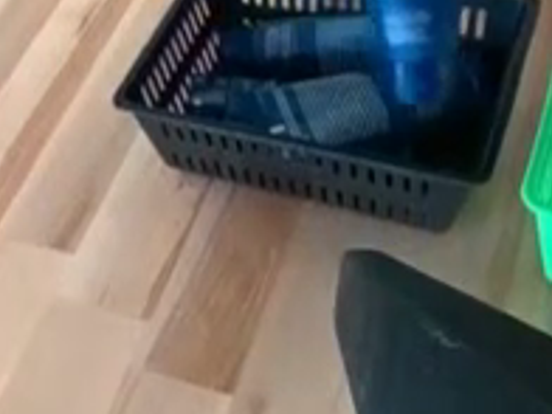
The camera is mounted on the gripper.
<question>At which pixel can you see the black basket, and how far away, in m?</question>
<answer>(325, 94), 0.423 meters</answer>
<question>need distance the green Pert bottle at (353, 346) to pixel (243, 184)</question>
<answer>I can't find the green Pert bottle in this picture.</answer>
